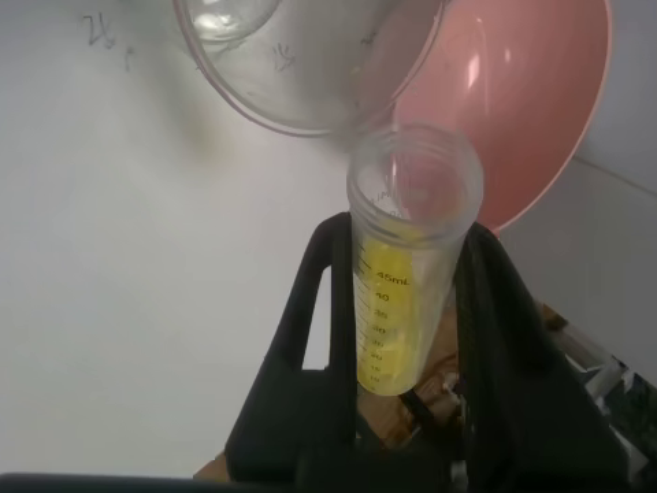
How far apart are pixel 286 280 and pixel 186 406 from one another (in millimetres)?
121

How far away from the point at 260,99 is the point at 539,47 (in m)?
0.16

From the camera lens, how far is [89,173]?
0.21 m

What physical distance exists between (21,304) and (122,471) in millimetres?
172

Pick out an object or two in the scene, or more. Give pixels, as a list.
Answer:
- beaker (300, 62)

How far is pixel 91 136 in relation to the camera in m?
0.21

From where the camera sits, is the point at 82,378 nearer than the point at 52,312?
No

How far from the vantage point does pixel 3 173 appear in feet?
0.65

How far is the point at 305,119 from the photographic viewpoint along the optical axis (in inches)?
9.87

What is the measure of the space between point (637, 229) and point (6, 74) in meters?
0.47

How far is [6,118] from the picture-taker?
0.19 m

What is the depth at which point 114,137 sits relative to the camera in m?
0.21

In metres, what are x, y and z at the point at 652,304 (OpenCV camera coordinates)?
(0.346, 0.062, 0.443)

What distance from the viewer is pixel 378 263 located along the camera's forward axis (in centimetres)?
11.1

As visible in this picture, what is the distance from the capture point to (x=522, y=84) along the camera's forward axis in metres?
0.27

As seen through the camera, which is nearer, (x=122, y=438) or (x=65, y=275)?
(x=65, y=275)

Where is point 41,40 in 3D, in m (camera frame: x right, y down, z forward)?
(-0.110, -0.079, 0.180)

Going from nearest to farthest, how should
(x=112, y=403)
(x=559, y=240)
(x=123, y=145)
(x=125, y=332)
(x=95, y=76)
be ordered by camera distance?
(x=95, y=76) → (x=123, y=145) → (x=125, y=332) → (x=112, y=403) → (x=559, y=240)
